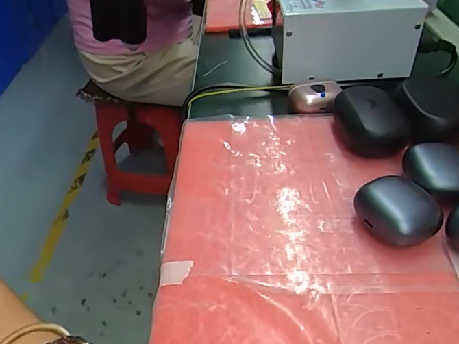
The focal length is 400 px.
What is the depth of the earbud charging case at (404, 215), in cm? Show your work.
Endpoints: (355, 210), (442, 210)
Real span ~ 6.4 cm
Apparent span = 442 - 355 = 87 px
Distance from the camera = focal length * real span / apparent span = 400 * 6.4 / 87 = 29.4 cm
